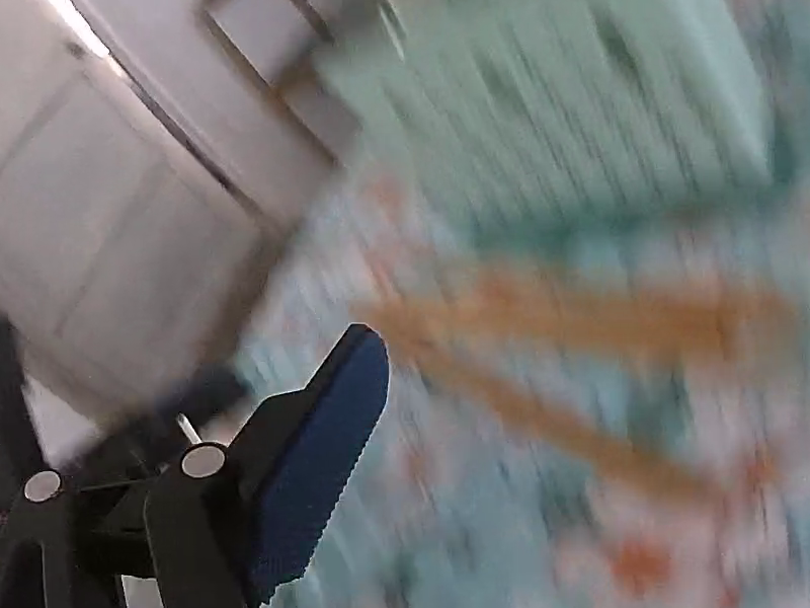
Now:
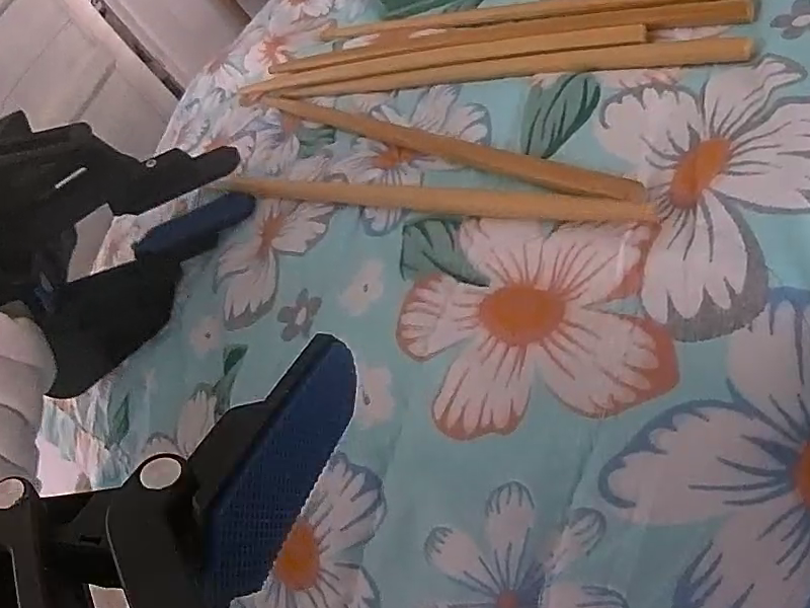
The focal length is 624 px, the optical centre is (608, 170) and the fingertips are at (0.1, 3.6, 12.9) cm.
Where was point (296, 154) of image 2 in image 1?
[425, 397]
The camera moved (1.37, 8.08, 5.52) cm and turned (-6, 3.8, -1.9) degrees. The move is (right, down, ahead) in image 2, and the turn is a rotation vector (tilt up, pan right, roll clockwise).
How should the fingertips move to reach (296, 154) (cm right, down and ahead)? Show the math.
Match in image 1: (425, 397)
Lens distortion: too large to triangulate
Depth ≈ 23.6 cm
Right of the camera ≈ -13.0 cm
Down from the camera ≈ -0.6 cm
From the fingertips = (right, down, depth) - fingertips = (-13.0, -0.6, 23.6) - (0.1, 3.6, 12.9) = (-13.1, -4.2, 10.7) cm
Between the fingers? no
